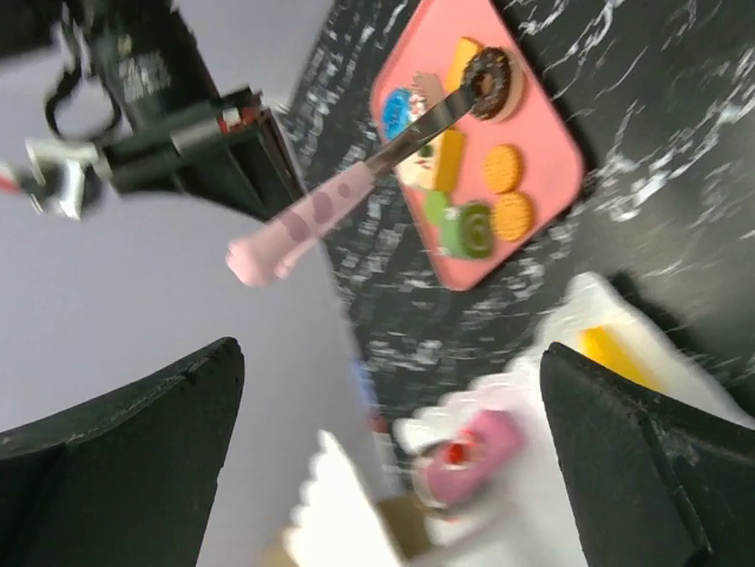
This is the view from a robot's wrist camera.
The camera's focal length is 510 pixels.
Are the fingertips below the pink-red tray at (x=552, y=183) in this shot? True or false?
True.
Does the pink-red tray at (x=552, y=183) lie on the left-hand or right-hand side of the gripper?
Right.
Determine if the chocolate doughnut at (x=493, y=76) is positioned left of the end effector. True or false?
False.
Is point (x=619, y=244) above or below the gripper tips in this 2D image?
Above.
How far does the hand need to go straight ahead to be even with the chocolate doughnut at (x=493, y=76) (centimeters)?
Around 37.5 centimetres.
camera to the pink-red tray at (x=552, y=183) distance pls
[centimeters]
Around 46.4 centimetres.
